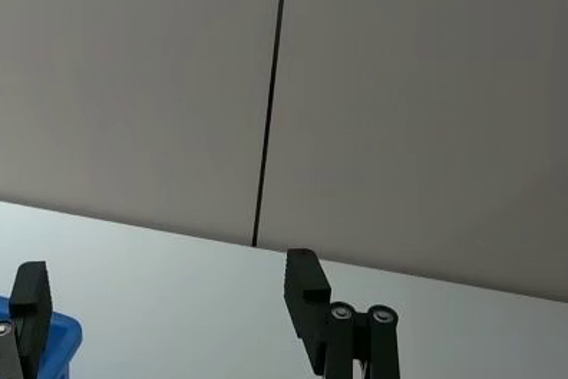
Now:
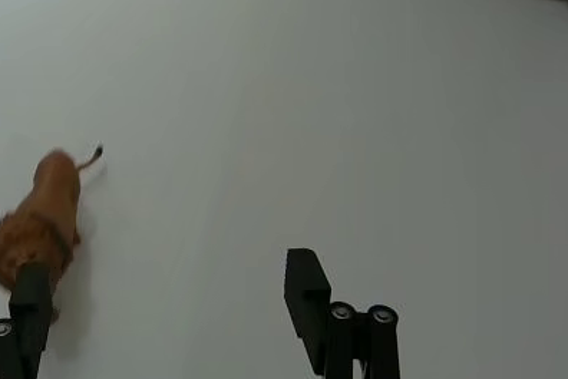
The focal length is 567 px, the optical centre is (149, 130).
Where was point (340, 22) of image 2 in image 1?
out of view
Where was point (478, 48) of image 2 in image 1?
out of view
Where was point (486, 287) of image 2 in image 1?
out of view
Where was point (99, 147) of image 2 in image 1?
out of view
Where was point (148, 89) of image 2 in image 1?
out of view
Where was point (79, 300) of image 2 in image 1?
out of view
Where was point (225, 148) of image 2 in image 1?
out of view
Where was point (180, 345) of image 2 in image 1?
out of view
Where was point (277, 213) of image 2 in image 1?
out of view
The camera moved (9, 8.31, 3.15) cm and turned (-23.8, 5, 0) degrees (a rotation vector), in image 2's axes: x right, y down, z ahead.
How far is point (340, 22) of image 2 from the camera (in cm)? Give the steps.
In image 1: out of view, so can't triangulate
Estimated depth: about 44.6 cm
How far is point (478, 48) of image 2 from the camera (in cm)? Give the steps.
In image 1: out of view, so can't triangulate
Estimated depth: about 43.5 cm
